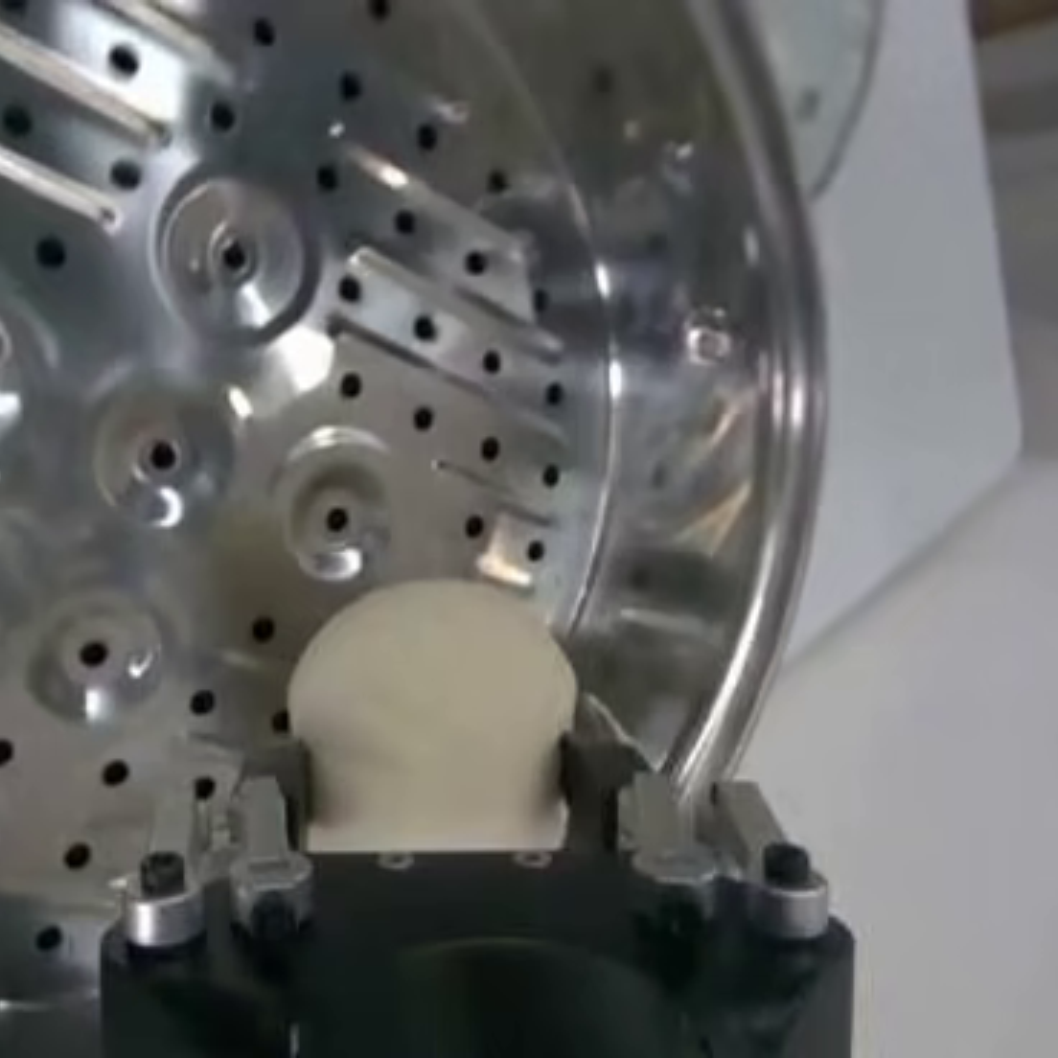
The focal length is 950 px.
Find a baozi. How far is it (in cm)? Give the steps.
Pixel: (429, 708)
Edges: (291, 718), (573, 712)
Size in the image = sqrt((573 - 291)**2 + (718 - 712)**2) = 282 px
Real size ~ 6.8 cm
Depth = focal length * real size / size in the image = 950 * 6.8 / 282 = 22.9 cm
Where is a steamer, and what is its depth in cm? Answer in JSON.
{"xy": [44, 432], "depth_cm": 21.8}
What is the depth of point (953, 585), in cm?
60.5
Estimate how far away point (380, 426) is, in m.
0.258
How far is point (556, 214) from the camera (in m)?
0.265
